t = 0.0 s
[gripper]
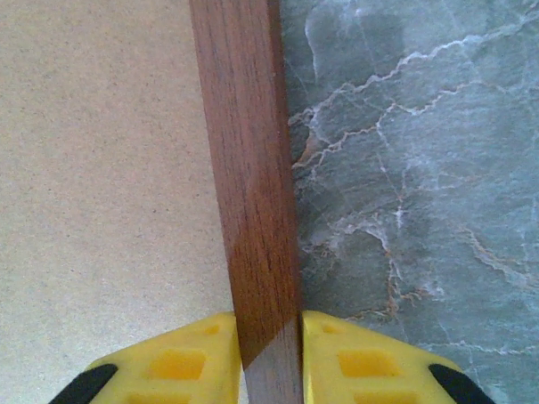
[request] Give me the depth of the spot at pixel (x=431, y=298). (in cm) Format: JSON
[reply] {"value_cm": 9.2}
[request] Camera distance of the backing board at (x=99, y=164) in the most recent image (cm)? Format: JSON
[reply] {"value_cm": 9.6}
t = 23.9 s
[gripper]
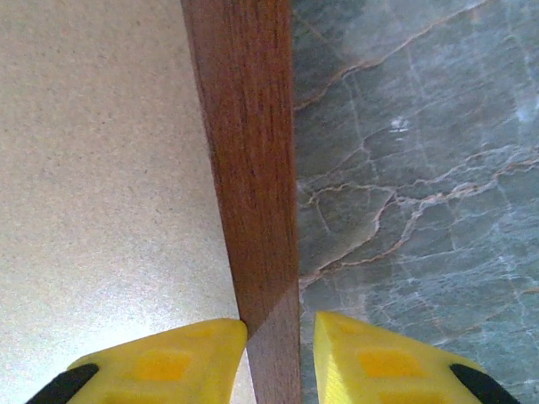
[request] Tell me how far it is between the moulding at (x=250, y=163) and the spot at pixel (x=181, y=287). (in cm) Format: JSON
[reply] {"value_cm": 5.6}
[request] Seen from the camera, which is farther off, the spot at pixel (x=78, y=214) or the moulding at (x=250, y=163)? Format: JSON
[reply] {"value": "spot at pixel (x=78, y=214)"}
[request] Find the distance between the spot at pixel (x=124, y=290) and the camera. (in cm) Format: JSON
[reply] {"value_cm": 10.6}
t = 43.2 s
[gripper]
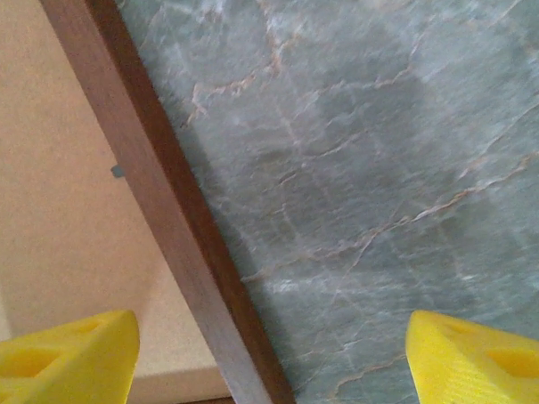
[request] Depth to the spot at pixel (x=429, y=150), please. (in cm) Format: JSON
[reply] {"value_cm": 10.4}
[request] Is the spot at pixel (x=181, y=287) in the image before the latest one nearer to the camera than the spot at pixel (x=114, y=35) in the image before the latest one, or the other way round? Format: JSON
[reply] {"value": "spot at pixel (x=114, y=35) in the image before the latest one"}
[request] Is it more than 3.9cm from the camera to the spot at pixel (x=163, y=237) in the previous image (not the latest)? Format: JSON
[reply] {"value": true}
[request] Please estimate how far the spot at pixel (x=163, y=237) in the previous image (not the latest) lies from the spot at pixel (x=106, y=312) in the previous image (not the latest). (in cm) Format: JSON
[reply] {"value_cm": 4.1}
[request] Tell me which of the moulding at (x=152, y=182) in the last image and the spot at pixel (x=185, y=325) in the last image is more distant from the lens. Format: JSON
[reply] {"value": "spot at pixel (x=185, y=325) in the last image"}
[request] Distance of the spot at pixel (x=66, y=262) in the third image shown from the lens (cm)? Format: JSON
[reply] {"value_cm": 15.1}
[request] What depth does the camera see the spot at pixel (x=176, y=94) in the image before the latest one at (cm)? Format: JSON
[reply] {"value_cm": 7.0}
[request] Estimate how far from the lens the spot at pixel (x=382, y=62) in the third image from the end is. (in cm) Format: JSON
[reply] {"value_cm": 7.6}
